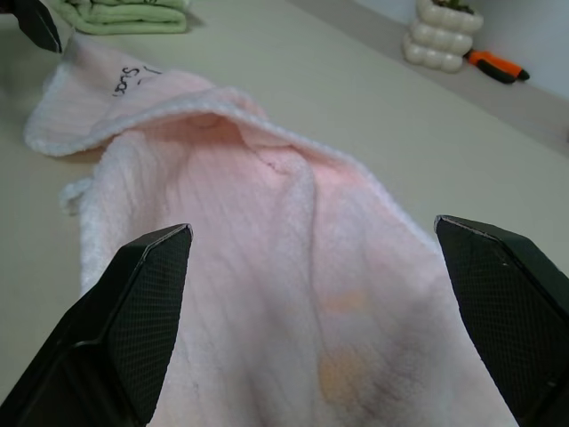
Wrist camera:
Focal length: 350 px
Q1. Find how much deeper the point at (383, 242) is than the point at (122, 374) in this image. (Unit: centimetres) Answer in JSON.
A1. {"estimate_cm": 17.8}

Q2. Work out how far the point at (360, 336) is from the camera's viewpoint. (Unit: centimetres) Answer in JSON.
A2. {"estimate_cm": 18.5}

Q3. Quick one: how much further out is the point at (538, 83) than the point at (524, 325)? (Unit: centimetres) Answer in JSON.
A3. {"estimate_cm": 49.4}

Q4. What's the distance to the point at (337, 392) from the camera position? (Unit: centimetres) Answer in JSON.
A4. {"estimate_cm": 16.3}

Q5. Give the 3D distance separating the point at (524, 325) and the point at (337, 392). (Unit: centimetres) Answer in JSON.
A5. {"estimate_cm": 11.7}

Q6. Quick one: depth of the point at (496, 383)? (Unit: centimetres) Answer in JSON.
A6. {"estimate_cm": 7.4}

